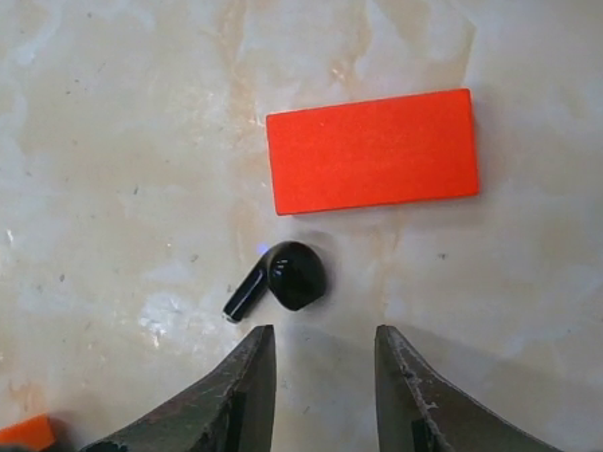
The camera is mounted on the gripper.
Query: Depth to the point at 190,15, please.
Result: 6.5 inches
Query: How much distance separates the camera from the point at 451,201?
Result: 5.8 inches
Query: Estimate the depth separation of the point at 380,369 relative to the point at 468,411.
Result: 1.5 inches
